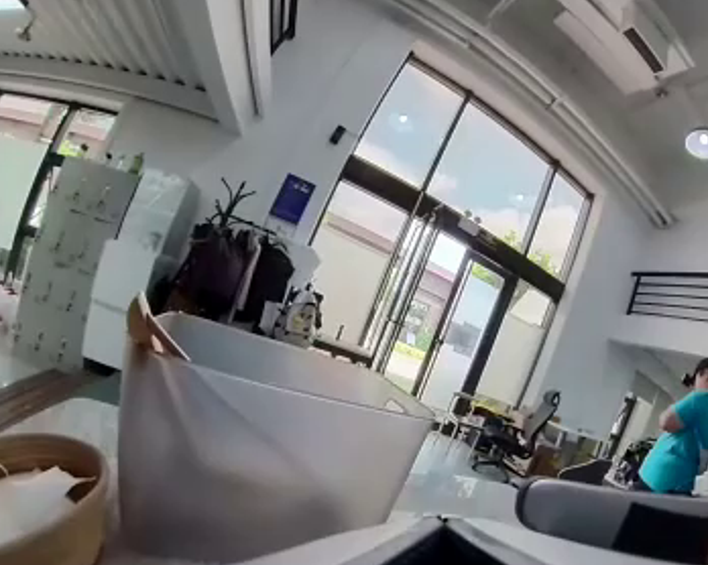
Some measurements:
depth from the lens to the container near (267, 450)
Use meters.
0.286 meters
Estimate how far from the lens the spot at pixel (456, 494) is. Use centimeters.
60.7 centimeters
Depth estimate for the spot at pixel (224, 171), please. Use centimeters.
317.8 centimeters
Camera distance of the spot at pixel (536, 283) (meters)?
3.980 meters
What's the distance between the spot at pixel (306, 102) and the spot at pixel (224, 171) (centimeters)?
111.3 centimeters
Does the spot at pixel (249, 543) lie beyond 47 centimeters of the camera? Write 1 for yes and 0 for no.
0
